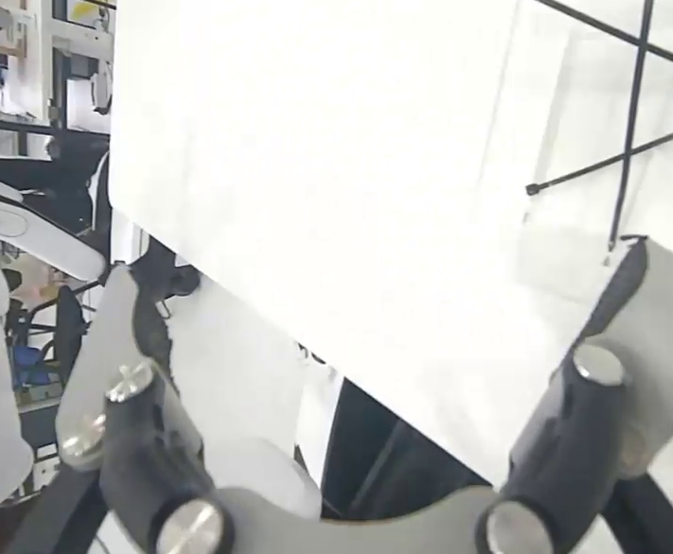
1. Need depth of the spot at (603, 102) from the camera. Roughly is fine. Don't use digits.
fifteen centimetres
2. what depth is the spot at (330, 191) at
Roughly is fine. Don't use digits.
thirty-one centimetres
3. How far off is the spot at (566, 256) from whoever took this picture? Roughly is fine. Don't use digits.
seventeen centimetres
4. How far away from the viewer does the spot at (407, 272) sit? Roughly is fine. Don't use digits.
twenty-five centimetres
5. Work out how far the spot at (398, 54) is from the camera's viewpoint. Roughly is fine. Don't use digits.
twenty-four centimetres
